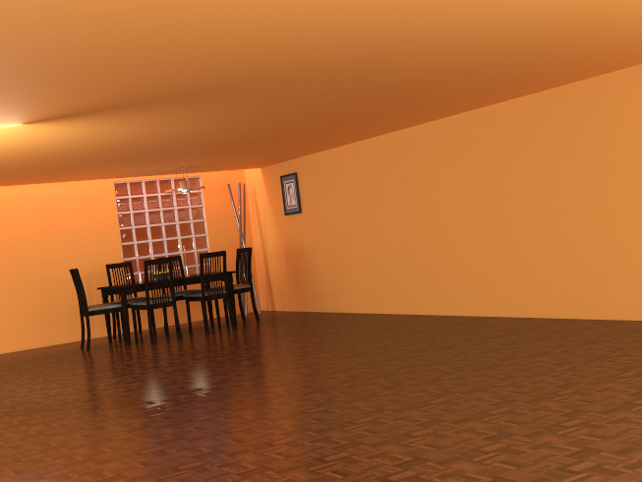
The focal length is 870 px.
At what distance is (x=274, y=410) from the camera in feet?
14.4

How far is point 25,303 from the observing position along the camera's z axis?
9.31 metres

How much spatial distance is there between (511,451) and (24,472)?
6.66 ft

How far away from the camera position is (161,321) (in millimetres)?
10097

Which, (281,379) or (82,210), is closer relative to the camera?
(281,379)

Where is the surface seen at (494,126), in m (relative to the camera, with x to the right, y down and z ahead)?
(1.39, -0.92, 6.98)

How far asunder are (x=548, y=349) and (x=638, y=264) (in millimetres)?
1179

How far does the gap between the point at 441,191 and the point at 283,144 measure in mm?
1535

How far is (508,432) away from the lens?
3.39 metres

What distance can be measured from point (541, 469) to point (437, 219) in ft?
16.2

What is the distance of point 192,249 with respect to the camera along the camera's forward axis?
1036 centimetres

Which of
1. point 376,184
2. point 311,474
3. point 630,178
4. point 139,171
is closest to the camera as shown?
point 311,474

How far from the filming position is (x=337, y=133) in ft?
25.2

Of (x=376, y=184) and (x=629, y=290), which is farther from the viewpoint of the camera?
(x=376, y=184)

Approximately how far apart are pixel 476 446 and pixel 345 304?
232 inches

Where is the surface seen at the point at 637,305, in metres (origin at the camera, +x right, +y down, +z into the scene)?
(2.17, 0.44, 5.99)

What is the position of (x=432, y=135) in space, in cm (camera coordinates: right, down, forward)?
(98, -93, 764)

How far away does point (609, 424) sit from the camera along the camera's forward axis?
333 cm

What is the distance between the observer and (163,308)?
28.9 feet

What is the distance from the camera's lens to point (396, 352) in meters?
5.86

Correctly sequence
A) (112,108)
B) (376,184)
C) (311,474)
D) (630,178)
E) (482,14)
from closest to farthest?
1. (311,474)
2. (482,14)
3. (112,108)
4. (630,178)
5. (376,184)

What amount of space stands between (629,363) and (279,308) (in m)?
6.23
